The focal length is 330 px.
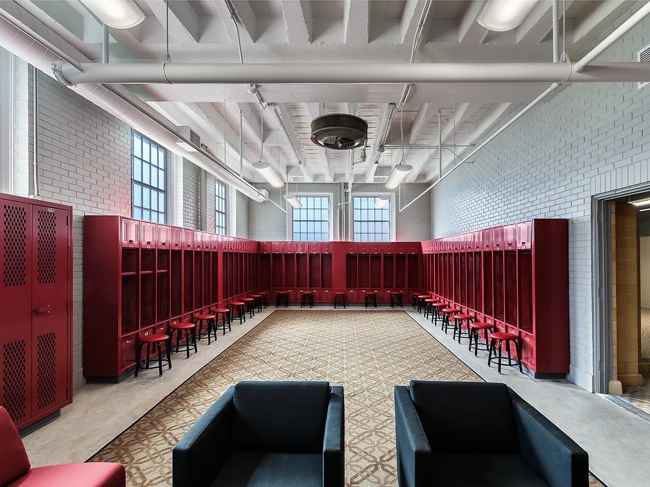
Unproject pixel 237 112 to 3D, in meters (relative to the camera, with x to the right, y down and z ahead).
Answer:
(-1.60, -2.41, 6.16)

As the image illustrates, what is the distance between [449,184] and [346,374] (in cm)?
715

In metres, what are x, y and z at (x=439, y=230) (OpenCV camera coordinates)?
(3.87, -0.43, 10.93)

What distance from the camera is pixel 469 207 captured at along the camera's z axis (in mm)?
8063

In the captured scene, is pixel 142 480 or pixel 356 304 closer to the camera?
pixel 142 480

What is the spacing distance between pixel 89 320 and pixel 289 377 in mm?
2629

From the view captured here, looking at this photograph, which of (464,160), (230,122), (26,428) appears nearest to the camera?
(26,428)

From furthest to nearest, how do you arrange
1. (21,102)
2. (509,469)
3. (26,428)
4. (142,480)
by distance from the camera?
(21,102) → (26,428) → (142,480) → (509,469)

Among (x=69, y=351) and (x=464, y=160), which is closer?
(x=69, y=351)

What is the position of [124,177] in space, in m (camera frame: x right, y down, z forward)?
(-3.24, -1.07, 5.53)

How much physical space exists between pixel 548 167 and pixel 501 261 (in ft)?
5.69

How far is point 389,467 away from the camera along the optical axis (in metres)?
2.44

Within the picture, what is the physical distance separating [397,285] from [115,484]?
9406 millimetres

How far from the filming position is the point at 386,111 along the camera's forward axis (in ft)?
16.7

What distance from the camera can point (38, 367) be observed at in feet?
10.7

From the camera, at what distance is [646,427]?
2845 millimetres

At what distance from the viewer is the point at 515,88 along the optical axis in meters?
4.28

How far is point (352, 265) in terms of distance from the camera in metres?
10.7

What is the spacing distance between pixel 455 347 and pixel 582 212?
2.99 metres

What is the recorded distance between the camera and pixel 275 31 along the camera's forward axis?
3.60 m

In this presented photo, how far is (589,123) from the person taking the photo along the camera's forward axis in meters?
3.68

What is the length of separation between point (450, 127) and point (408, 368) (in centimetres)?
476
